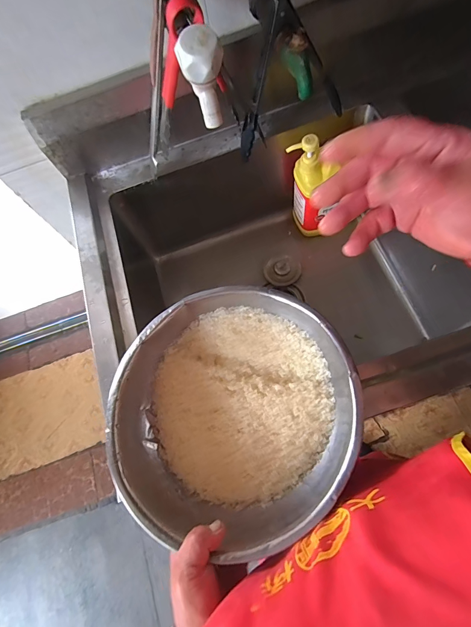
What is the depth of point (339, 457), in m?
0.357
